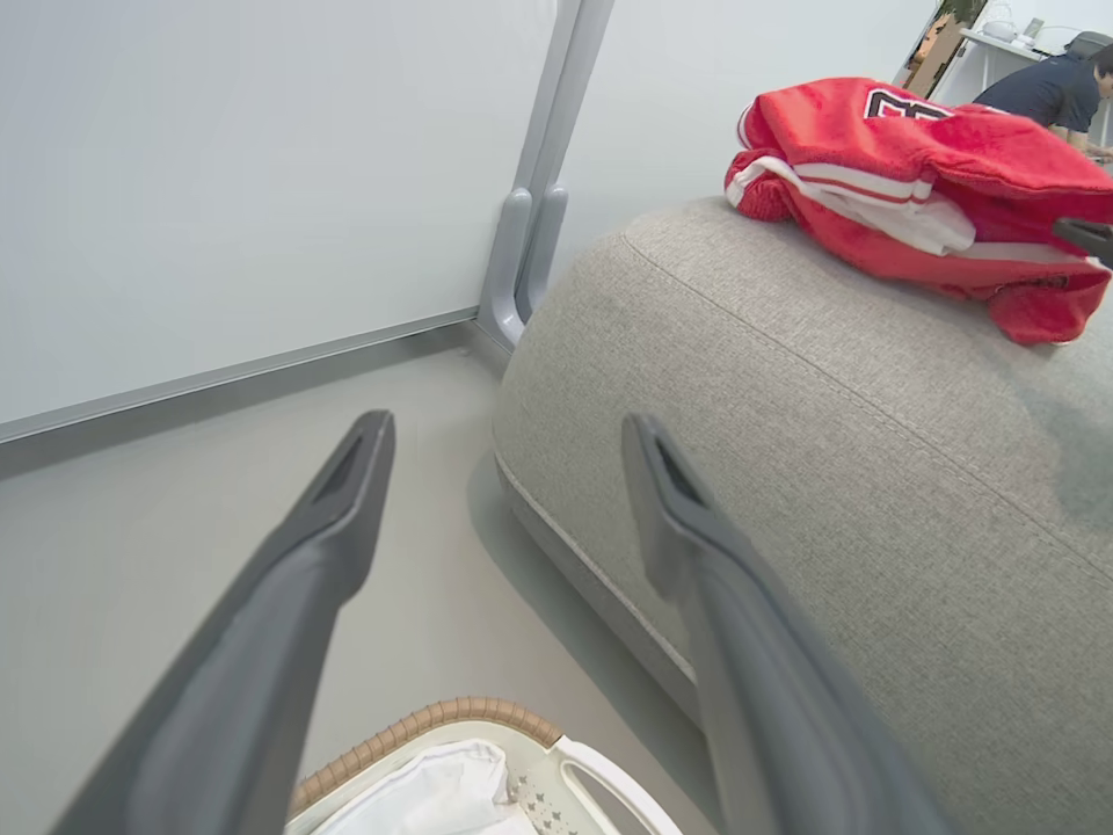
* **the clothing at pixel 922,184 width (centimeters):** 11
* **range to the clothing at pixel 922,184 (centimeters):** 30
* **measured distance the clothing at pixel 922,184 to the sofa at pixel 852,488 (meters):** 0.17
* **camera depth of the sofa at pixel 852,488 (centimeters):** 30
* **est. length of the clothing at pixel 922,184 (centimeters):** 24
